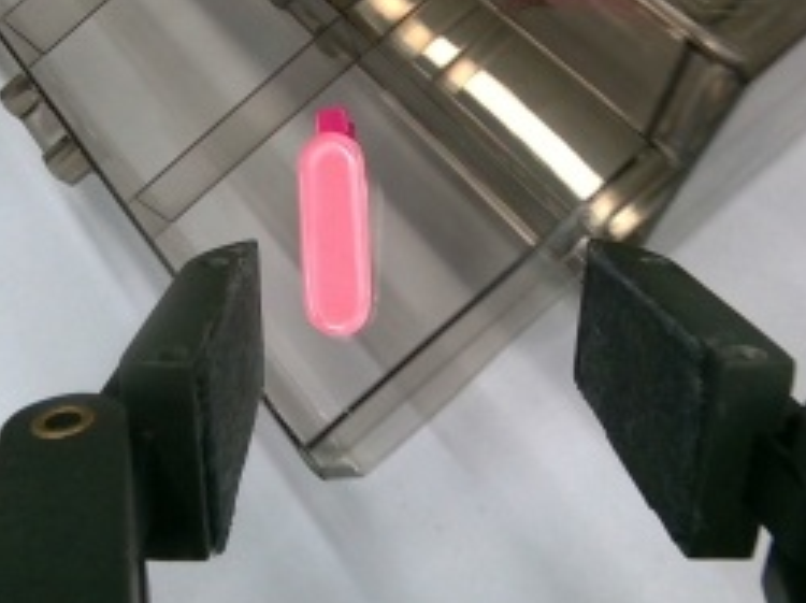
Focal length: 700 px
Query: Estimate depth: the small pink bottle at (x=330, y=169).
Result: 15.8 centimetres.
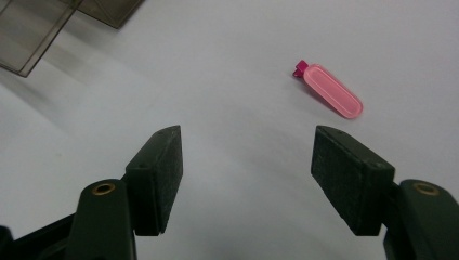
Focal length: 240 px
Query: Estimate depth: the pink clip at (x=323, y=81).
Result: 16.0 centimetres.
